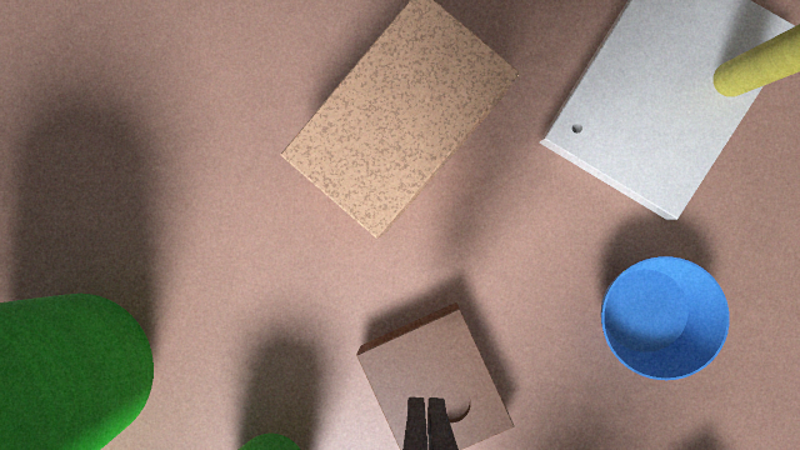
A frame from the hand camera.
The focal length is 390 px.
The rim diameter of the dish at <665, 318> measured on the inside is 0.055 m.
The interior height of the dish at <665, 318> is 0.015 m.
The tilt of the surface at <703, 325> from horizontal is 65 degrees.
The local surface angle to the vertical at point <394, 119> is 90 degrees.
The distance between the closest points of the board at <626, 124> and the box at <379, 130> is 0.028 m.
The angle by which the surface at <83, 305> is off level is 85 degrees.
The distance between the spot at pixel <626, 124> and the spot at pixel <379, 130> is 0.121 m.
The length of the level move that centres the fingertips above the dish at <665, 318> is 0.114 m.
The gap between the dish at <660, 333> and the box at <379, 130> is 0.095 m.
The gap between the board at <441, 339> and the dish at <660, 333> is 0.055 m.
